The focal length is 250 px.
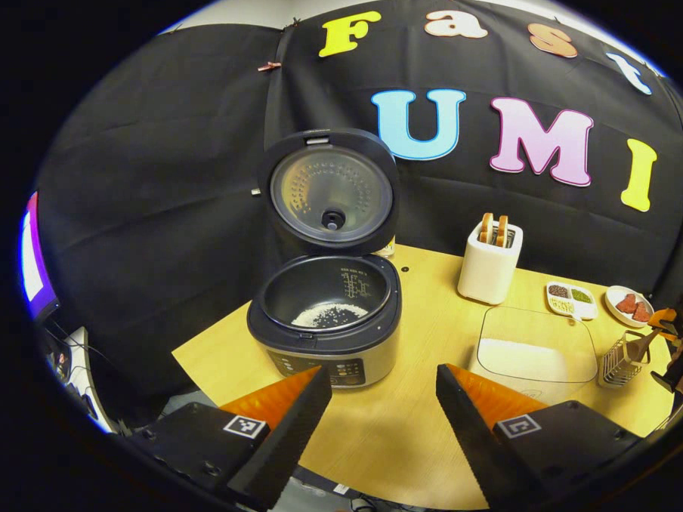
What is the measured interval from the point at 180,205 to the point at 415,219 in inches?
34.01

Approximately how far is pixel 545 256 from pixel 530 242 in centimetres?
8.1

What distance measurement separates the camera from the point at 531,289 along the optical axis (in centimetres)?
50.4

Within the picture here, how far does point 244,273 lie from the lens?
3.309 feet

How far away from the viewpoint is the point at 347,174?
0.35 meters

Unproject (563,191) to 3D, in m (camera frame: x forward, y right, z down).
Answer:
(0.475, 0.658, -0.236)

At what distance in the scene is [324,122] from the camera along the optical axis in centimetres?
83.0

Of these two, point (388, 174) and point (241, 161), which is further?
point (241, 161)

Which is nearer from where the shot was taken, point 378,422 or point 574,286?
point 378,422

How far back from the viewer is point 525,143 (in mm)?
493

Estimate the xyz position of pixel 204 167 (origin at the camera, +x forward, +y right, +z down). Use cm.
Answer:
(75.6, -53.8, -37.5)

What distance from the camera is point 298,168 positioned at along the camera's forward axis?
35.8 centimetres

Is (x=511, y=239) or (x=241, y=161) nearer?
(x=511, y=239)

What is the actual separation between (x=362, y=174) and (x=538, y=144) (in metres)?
0.61

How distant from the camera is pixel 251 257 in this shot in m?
1.03

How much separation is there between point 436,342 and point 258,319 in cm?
32.9

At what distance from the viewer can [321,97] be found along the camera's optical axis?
2.623 feet
